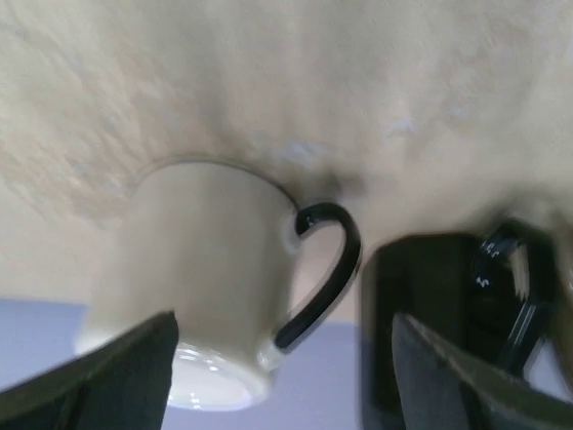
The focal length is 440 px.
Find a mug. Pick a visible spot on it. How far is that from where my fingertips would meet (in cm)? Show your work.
Where the fingertips would meet: at (285, 322), depth ≈ 14.8 cm
Mug: at (201, 262), depth ≈ 17.0 cm
Forward = object depth - fingertip depth = 17.0 - 14.8 = 2.2 cm
Right of the fingertips ≈ -3.4 cm
Down from the fingertips ≈ -2.0 cm
Distance = sqrt(forward^2 + right^2 + down^2) = sqrt(2.2^2 + (-3.4)^2 + (-2.0)^2) = 4.5 cm
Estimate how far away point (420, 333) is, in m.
0.119
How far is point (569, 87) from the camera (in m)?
0.147
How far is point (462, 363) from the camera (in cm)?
9.7
